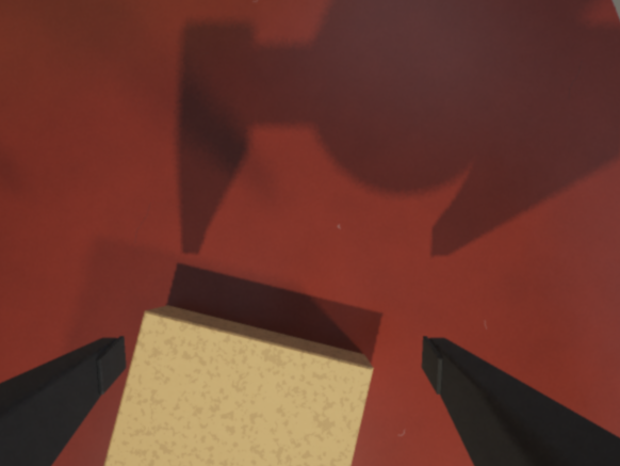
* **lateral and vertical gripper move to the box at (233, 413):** 0.7 inches to the left; 1.4 inches down.
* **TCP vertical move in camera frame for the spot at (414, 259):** Up.
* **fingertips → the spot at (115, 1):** 7.6 inches.
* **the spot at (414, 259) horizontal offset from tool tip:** 2.5 inches to the right.
